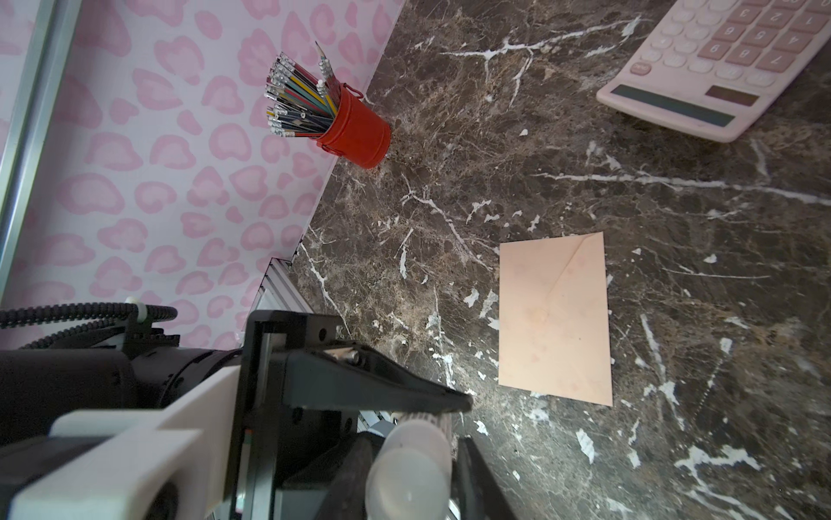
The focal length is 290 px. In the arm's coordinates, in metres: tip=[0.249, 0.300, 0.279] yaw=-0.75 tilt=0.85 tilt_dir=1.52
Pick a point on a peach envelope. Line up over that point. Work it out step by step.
Peach envelope: pixel (555, 315)
Going straight down, the gripper lands at: (409, 427)
Offset right in the image ≈ -0.003 m
Offset up in the image ≈ 0.025 m
Image right, in the arm's axes = (cos(yaw), sin(yaw)) = (cos(-0.75), sin(-0.75)) = (0.732, -0.682)
Image up, in the arm's axes = (-sin(yaw), cos(yaw)) = (0.682, 0.732)
Move = offset right * image right + offset up * image up = -0.003 * (0.732, -0.682) + 0.025 * (0.682, 0.732) = (0.015, 0.020) m
Target = tip + move = (0.249, 0.300) + (0.015, 0.020) = (0.264, 0.320) m
Length of the move = sqrt(0.015^2 + 0.020^2) = 0.025 m
Lined up to begin with (within 0.02 m)? 0.025 >= 0.02, so no
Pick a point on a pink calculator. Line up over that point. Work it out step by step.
Pink calculator: pixel (719, 63)
Going straight down, the gripper lands at: (409, 427)
Offset right in the image ≈ 0.146 m
Offset up in the image ≈ 0.232 m
Image right, in the arm's axes = (cos(yaw), sin(yaw)) = (cos(-0.75), sin(-0.75)) = (0.732, -0.682)
Image up, in the arm's axes = (-sin(yaw), cos(yaw)) = (0.682, 0.732)
Move = offset right * image right + offset up * image up = 0.146 * (0.732, -0.682) + 0.232 * (0.682, 0.732) = (0.265, 0.070) m
Target = tip + move = (0.249, 0.300) + (0.265, 0.070) = (0.514, 0.370) m
Length of the move = sqrt(0.265^2 + 0.070^2) = 0.274 m
Lined up to begin with (within 0.02 m)? 0.274 >= 0.02, so no
